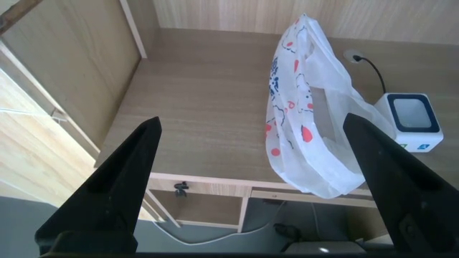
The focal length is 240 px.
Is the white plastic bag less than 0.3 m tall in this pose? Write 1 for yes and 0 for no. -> 1
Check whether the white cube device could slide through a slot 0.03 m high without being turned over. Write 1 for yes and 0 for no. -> 0
